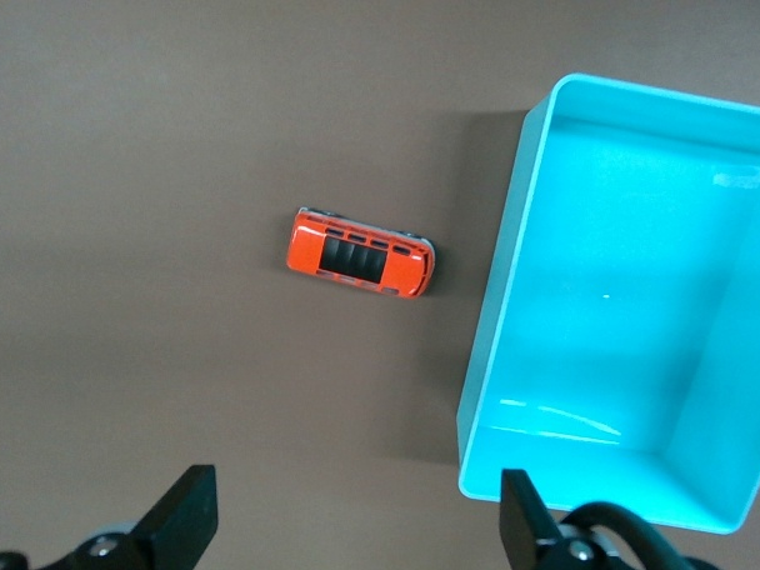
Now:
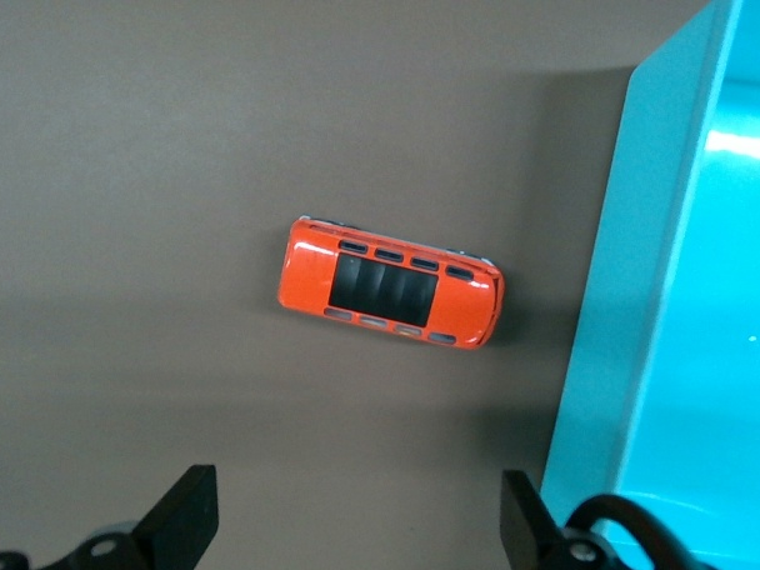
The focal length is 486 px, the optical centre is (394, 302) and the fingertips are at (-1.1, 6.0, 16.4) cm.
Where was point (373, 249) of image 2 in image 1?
[347, 234]
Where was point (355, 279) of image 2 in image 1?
[335, 252]
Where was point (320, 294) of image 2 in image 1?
[313, 261]
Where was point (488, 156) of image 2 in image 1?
[428, 168]
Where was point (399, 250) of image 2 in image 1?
[364, 234]
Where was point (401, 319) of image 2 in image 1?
[364, 278]
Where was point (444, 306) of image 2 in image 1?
[391, 271]
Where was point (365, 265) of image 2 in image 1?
[342, 244]
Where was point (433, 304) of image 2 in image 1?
[384, 269]
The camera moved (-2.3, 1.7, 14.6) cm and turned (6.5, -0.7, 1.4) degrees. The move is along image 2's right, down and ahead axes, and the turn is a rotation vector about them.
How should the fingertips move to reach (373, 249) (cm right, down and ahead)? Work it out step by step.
In image 1: (347, 234)
Lens distortion: small
With the camera's turn undone = (347, 234) rotated by (-6.5, 0.7, -1.4) degrees = (352, 291)
Shift in y = 291 − 249 = 42 px
Pixels from centre = 291 − 302 = -11 px
Depth = (focal length × move down − pixels from centre × move ahead) / shift = (486 × 1.7 − (-11) × 14.6) / 42 = (826.2 − (-160.6)) / 42 = 986.8 / 42 = 23.5 cm
Right of the camera = (x − centre x) × depth / focal length = (373 − 394) × 23.5 / 486 = -1.0 cm
Down from the camera = (y − centre y) × depth / focal length = (249 − 302) × 23.5 / 486 = -2.6 cm
From the fingertips = (right, down, depth) − fingertips = (-1.0, -2.6, 23.5) − (-1.1, 6.0, 16.4) = (0.1, -8.6, 7.1) cm
Is that point where the fingertips would close? no
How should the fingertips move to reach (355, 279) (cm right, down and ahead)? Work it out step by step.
In image 1: (335, 252)
Lens distortion: small
With the camera's turn undone = (335, 252) rotated by (-6.5, 0.7, -1.4) degrees = (341, 309)
Shift in y = 309 − 279 = 30 px
Pixels from centre = 309 − 302 = 7 px
Depth = (focal length × move down − pixels from centre × move ahead) / shift = (486 × 1.7 − 7 × 14.6) / 30 = (826.2 − 102.2) / 30 = 724 / 30 = 24.1 cm
Right of the camera = (x − centre x) × depth / focal length = (355 − 394) × 24.1 / 486 = -1.9 cm
Down from the camera = (y − centre y) × depth / focal length = (279 − 302) × 24.1 / 486 = -1.1 cm
From the fingertips = (right, down, depth) − fingertips = (-1.9, -1.1, 24.1) − (-1.1, 6.0, 16.4) = (-0.8, -7.1, 7.7) cm
Is that point where the fingertips would close? no
